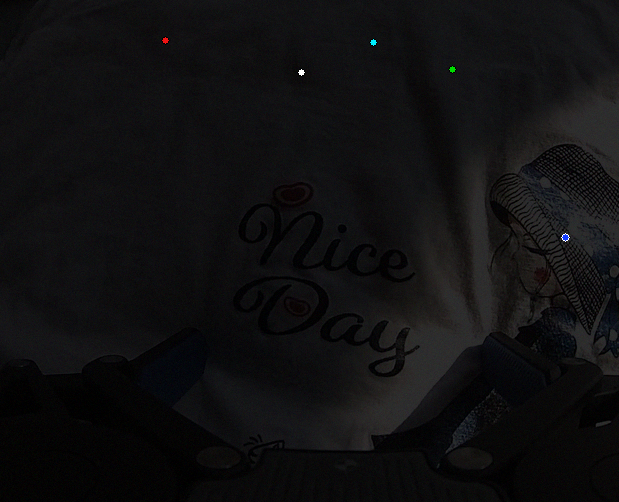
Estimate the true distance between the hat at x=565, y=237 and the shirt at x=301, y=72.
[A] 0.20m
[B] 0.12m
[B] 0.12m
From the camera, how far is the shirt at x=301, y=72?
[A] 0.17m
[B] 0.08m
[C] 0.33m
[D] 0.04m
[A] 0.17m
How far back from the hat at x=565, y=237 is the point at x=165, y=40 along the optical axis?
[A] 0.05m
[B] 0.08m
[A] 0.05m
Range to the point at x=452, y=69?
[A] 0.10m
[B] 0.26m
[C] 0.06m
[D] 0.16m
[D] 0.16m
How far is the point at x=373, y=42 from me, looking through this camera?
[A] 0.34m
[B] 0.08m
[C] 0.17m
[C] 0.17m
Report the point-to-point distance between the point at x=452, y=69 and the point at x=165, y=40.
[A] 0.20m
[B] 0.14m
[B] 0.14m
